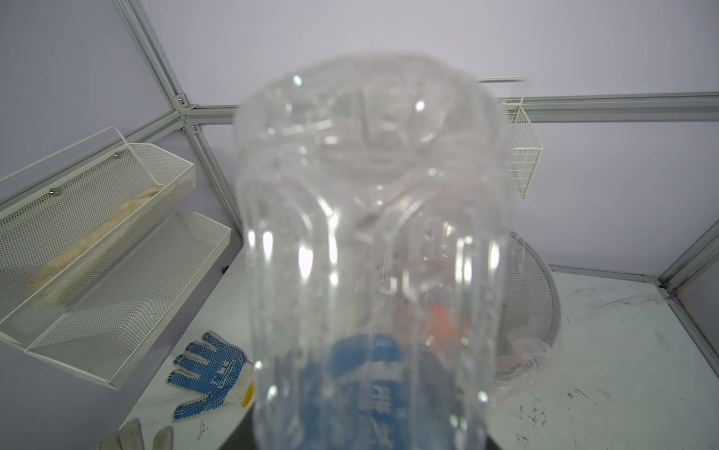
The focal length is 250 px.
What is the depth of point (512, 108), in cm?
44.9
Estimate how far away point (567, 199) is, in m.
0.556
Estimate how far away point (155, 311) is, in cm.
55.2
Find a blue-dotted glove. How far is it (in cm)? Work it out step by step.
Position in the image: (213, 372)
Opposite edges: (202, 341), (215, 407)
Size in the image = sqrt((215 - 202)^2 + (407 - 341)^2) = 67 px
Actual size: about 15.1 cm
Depth = focal length * actual size / size in the image = 250 * 15.1 / 67 = 56.3 cm
